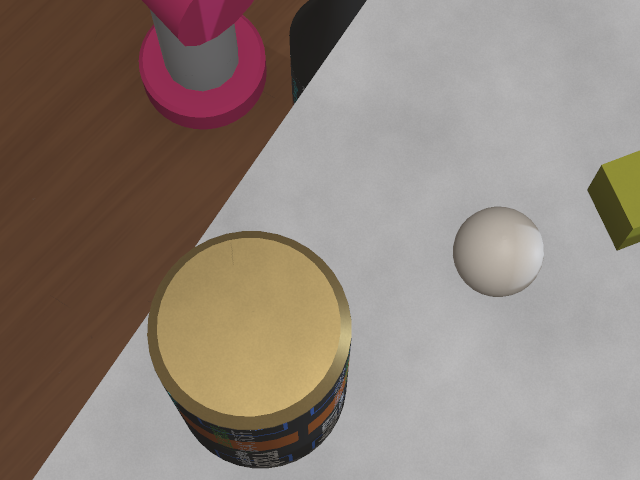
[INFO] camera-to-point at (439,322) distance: 56.7 centimetres.
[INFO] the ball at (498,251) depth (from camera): 53.6 centimetres.
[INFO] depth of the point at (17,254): 111.0 centimetres.
